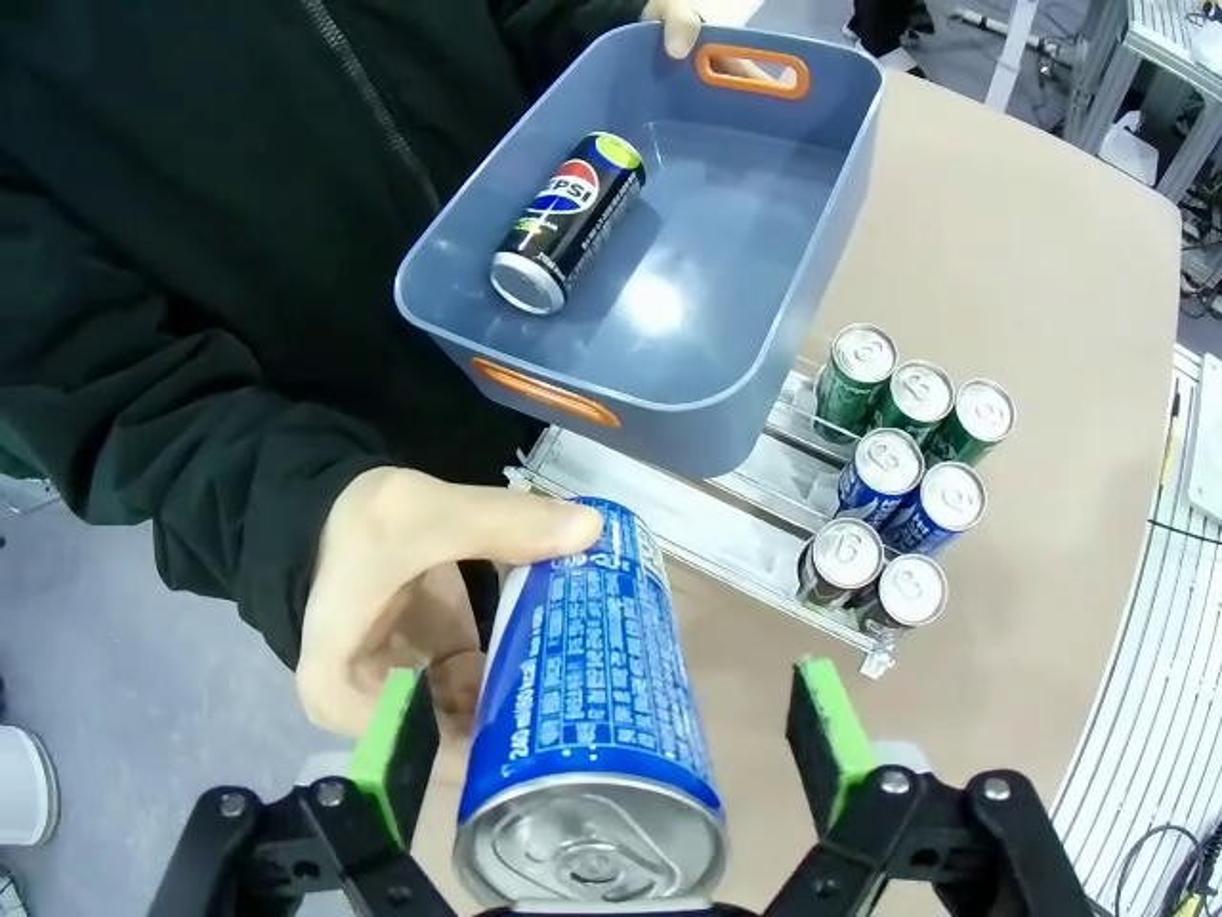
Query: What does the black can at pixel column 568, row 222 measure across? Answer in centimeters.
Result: It measures about 4.6 cm.
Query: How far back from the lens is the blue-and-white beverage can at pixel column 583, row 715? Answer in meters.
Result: 0.116 m, roughly.
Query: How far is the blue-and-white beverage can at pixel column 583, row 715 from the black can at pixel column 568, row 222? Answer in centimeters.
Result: Estimated: 32.2 cm.
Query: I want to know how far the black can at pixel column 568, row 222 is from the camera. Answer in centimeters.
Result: Close to 38.0 cm.
